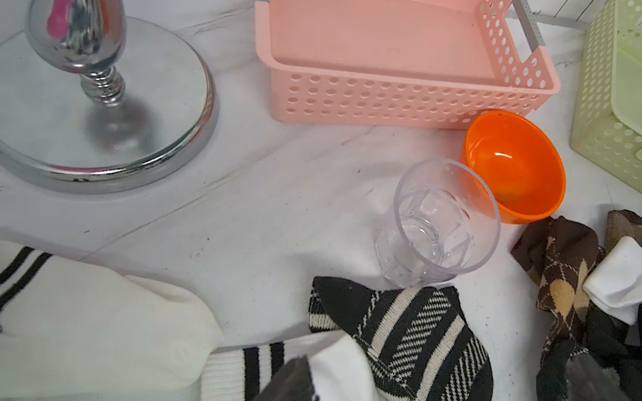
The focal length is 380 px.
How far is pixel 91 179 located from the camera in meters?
0.317

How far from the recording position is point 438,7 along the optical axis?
1.539 ft

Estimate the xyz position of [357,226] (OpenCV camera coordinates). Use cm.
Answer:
(3.4, 2.1, 34.4)

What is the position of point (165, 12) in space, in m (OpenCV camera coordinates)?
(-0.139, -0.167, 0.396)

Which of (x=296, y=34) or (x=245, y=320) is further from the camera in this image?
(x=296, y=34)

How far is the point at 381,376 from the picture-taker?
0.915ft

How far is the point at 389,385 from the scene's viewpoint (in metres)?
0.277

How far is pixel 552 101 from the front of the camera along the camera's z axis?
0.447 m

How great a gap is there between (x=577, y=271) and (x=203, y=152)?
0.337 m

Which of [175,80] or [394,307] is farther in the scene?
[175,80]

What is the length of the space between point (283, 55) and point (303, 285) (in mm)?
210

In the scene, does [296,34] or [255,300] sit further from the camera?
[296,34]

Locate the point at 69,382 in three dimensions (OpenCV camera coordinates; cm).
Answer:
(-13.8, 9.6, 28.4)

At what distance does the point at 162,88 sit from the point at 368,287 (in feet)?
0.718

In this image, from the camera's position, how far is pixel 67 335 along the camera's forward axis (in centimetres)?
28.8

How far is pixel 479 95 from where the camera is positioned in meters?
0.341

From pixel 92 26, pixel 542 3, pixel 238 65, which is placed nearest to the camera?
pixel 92 26

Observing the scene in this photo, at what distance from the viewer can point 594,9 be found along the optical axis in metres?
0.543

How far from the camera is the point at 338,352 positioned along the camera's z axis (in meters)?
0.273

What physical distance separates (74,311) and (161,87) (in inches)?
6.15

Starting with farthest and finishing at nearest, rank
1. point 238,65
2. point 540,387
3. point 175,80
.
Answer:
point 238,65
point 175,80
point 540,387

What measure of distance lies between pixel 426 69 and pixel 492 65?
0.317 ft

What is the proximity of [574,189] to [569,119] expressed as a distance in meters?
0.104
